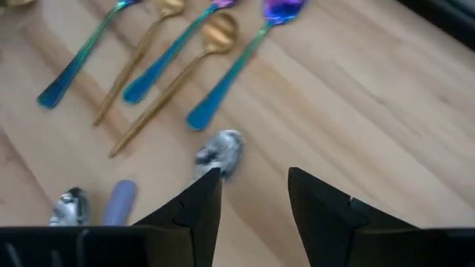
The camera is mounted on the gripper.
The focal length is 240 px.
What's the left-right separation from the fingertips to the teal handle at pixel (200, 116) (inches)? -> Left 1.7 in
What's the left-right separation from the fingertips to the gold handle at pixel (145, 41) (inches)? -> Left 4.2 in
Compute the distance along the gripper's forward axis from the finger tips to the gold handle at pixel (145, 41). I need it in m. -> 0.179 m
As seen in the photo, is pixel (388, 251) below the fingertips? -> Yes
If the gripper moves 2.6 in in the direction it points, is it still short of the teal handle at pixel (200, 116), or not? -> Yes
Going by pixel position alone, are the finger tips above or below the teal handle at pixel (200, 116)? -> Below
